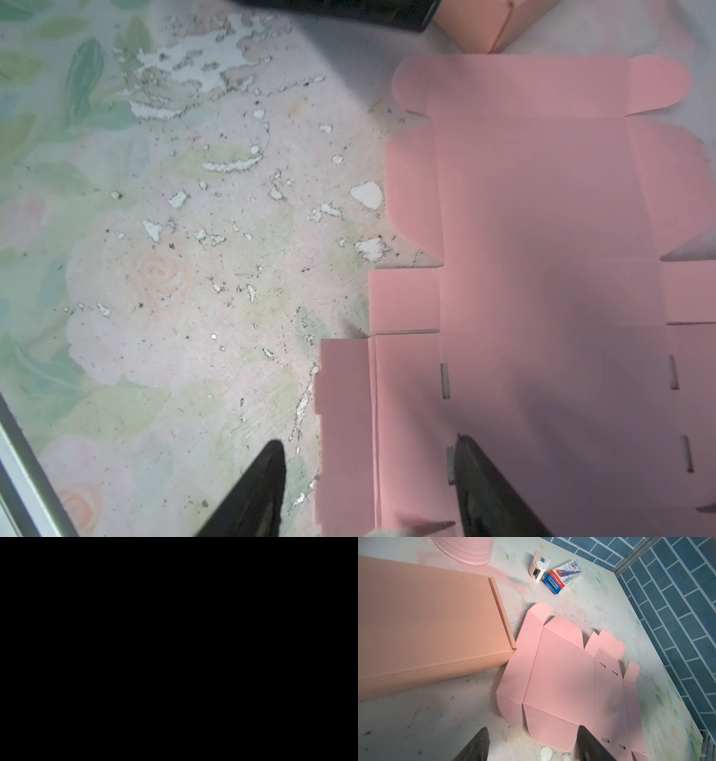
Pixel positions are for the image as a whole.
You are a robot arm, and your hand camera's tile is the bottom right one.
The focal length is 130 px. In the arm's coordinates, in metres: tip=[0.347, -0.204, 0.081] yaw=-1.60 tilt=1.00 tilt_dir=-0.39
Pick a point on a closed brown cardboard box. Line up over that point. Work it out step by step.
Closed brown cardboard box: pixel (425, 624)
Going straight down, the gripper lands at: (501, 729)
Error right in the image: about -0.090 m
Error up in the image: about 0.082 m
Image right, in the arm's axes = (cos(yaw), sin(yaw)) = (cos(-1.60), sin(-1.60)) = (-0.029, -1.000)
Image up, in the arm's axes = (-sin(yaw), cos(yaw)) = (1.000, -0.029)
Move = error right * image right + error up * image up = -0.090 * (-0.029, -1.000) + 0.082 * (1.000, -0.029) = (0.085, 0.088) m
Goal = tip + move = (0.347, -0.204) + (0.085, 0.088) = (0.432, -0.116) m
Length of the move = sqrt(0.085^2 + 0.088^2) = 0.122 m
Lined up before moving (within 0.02 m)? 0.122 >= 0.02, so no
